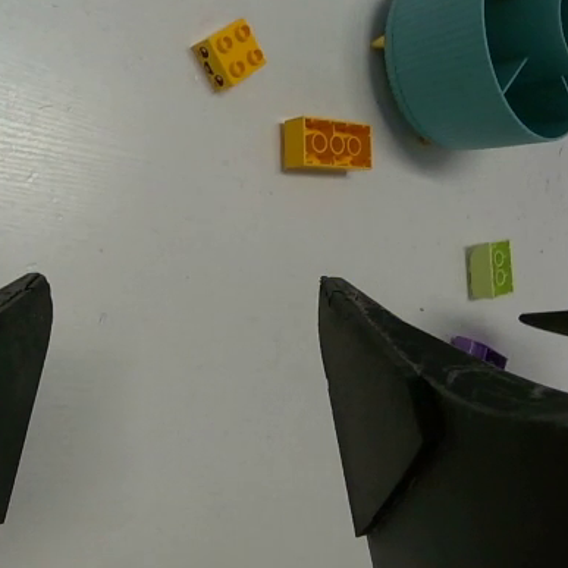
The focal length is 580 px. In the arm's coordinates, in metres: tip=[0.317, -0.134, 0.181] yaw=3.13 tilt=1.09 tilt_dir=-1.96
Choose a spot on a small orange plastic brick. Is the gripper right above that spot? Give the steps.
Small orange plastic brick: at (229, 56)
Going straight down, the gripper lands at: (2, 279)
Gap right in the image ≈ 0.120 m
Gap up in the image ≈ 0.132 m
Image right, in the arm's axes = (cos(yaw), sin(yaw)) = (cos(3.13), sin(3.13)) = (-1.000, 0.012)
Image up, in the arm's axes = (-sin(yaw), cos(yaw)) = (-0.012, -1.000)
Move = gap right * image right + gap up * image up = 0.120 * (-1.000, 0.012) + 0.132 * (-0.012, -1.000) = (-0.122, -0.131) m
Target = tip + move = (0.317, -0.134) + (-0.122, -0.131) = (0.195, -0.265) m
Distance to move = sqrt((-0.122)^2 + (-0.131)^2) = 0.179 m
Lined up (within 0.02 m)? 0.179 >= 0.02, so no
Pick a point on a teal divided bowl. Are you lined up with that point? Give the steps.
Teal divided bowl: at (529, 53)
Going straight down, the gripper lands at: (2, 279)
Gap right in the image ≈ 0.302 m
Gap up in the image ≈ 0.149 m
Image right, in the arm's axes = (cos(yaw), sin(yaw)) = (cos(3.13), sin(3.13)) = (-1.000, 0.012)
Image up, in the arm's axes = (-sin(yaw), cos(yaw)) = (-0.012, -1.000)
Move = gap right * image right + gap up * image up = 0.302 * (-1.000, 0.012) + 0.149 * (-0.012, -1.000) = (-0.304, -0.145) m
Target = tip + move = (0.317, -0.134) + (-0.304, -0.145) = (0.013, -0.279) m
Distance to move = sqrt((-0.304)^2 + (-0.145)^2) = 0.337 m
Lined up (within 0.02 m)? 0.337 >= 0.02, so no
